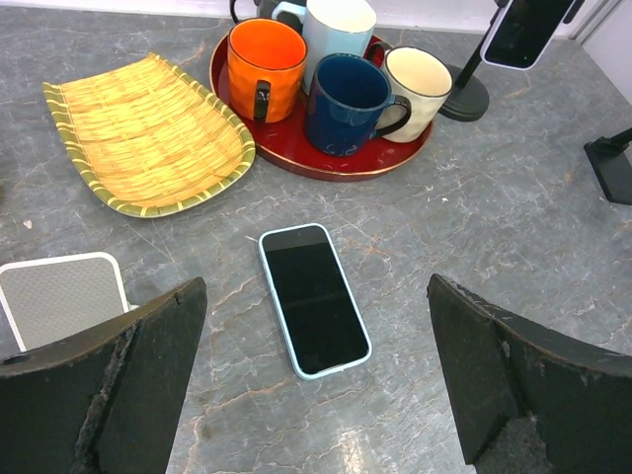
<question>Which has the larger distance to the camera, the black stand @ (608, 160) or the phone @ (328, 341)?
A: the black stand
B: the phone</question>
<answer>A</answer>
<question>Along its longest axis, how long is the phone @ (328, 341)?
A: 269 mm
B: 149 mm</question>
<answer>B</answer>
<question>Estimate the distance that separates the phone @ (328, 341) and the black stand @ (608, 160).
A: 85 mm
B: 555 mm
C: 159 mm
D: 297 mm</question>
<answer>B</answer>
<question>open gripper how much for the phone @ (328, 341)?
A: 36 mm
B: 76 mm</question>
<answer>B</answer>
